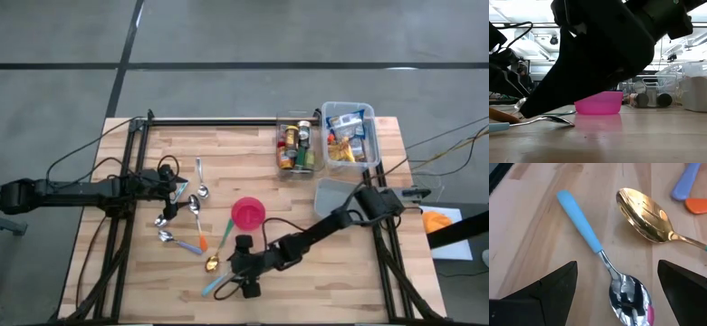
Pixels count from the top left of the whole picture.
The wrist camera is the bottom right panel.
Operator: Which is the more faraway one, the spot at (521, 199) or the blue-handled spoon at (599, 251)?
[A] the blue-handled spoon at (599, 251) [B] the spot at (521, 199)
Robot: [B] the spot at (521, 199)
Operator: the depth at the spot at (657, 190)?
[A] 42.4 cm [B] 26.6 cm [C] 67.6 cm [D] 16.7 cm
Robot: [D] 16.7 cm
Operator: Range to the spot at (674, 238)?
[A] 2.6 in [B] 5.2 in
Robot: [B] 5.2 in
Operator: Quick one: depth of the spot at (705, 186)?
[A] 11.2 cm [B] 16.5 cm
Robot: [B] 16.5 cm
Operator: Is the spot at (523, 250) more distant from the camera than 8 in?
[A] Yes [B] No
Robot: [B] No
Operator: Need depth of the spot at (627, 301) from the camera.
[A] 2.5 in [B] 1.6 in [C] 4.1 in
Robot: [C] 4.1 in
